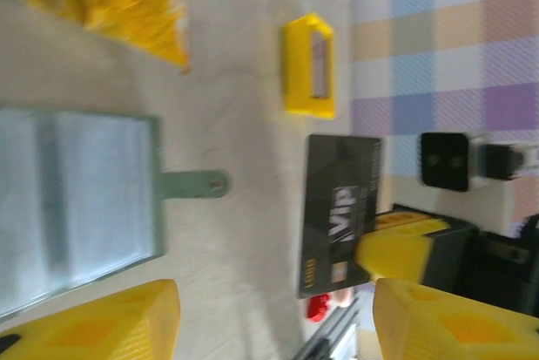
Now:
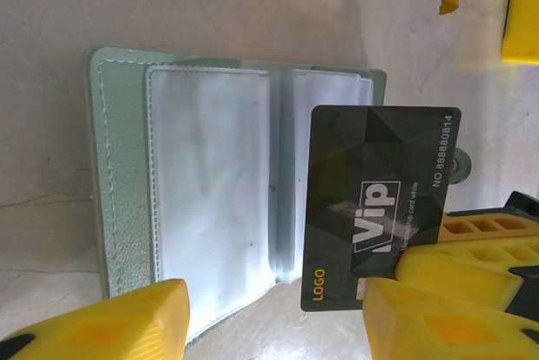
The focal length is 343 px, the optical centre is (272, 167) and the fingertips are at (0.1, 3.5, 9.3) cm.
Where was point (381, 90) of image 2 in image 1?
[157, 130]
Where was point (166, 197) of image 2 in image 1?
out of view
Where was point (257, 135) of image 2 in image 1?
[23, 162]
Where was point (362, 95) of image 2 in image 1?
[137, 134]
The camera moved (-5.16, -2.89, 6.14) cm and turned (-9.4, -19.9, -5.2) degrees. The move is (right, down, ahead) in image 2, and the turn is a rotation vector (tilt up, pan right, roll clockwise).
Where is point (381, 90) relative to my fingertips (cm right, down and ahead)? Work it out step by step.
Match in image 1: (157, 130)
Lens distortion: small
With the camera's turn undone = (157, 130) rotated by (9.4, 19.9, 5.2) degrees = (285, 70)
Parallax in x = 285 - 381 = -96 px
Pixels from centre = 285 - 272 = 13 px
Depth = (focal length * move right - pixels from centre * move ahead) / parallax = (343 * (-5.16) - 13 * 6.14) / (-96) = (-1769.88 - 79.82) / (-96) = -1849.7 / (-96) = 19.3 cm
Right of the camera = (x - centre x) * depth / focal length = (381 - 272) * 19.3 / 343 = 6.1 cm
Down from the camera = (y - centre y) * depth / focal length = (90 - 167) * 19.3 / 343 = -4.3 cm
Offset = (right, down, depth) - fingertips = (6.1, -4.3, 19.3) - (0.1, 3.5, 9.3) = (6.0, -7.8, 10.0) cm
Between the fingers? no
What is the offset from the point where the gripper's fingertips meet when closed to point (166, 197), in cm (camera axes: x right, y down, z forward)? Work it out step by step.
Match in image 1: out of view, so can't triangulate
Depth ~ 11.4 cm
Right of the camera = (x - centre x) * depth / focal length = (166 - 272) * 11.4 / 343 = -3.5 cm
Down from the camera = (y - centre y) * depth / focal length = (197 - 167) * 11.4 / 343 = 1.0 cm
Offset = (right, down, depth) - fingertips = (-3.5, 1.0, 11.4) - (0.1, 3.5, 9.3) = (-3.6, -2.5, 2.1) cm
Between the fingers? no
